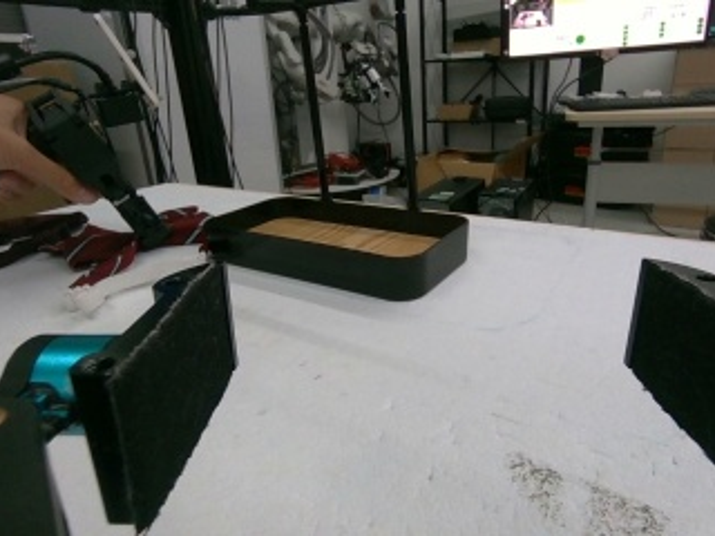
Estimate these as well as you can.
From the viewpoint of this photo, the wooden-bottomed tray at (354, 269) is 0.31 meters away.
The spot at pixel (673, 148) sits 2.17 meters from the camera.
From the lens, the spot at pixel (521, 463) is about 0.17 meters away.
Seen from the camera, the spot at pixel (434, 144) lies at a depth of 3.24 meters.
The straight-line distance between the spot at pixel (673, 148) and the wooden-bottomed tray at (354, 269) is 2.43 meters.
